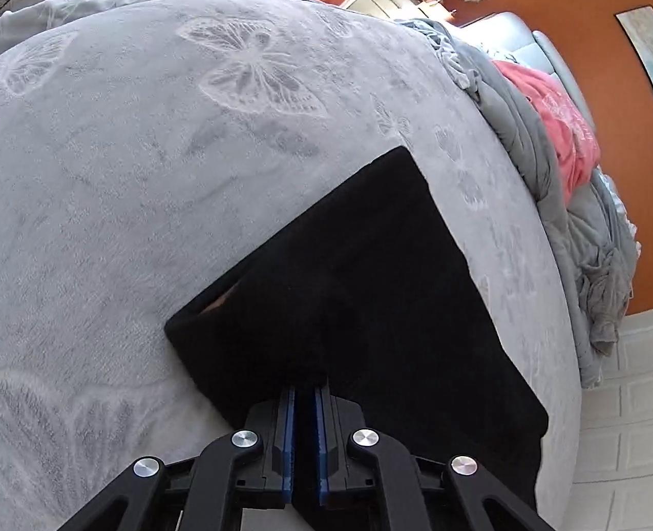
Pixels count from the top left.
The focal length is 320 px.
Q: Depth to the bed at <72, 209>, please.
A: ~0.089m
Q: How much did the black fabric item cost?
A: Can't tell from the photo.
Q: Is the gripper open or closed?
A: The gripper looks closed or nearly closed, with its two jaws close together at the black fabric.
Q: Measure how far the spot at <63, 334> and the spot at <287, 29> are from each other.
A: ~0.270m
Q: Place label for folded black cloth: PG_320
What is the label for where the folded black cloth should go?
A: PG_320
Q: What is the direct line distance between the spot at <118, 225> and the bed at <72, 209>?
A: ~0.021m
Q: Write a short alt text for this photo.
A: A robotic gripper reaches down to a folded black cloth lying on a pale grey blanket with a butterfly pattern.
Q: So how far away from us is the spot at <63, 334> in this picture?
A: ~0.078m
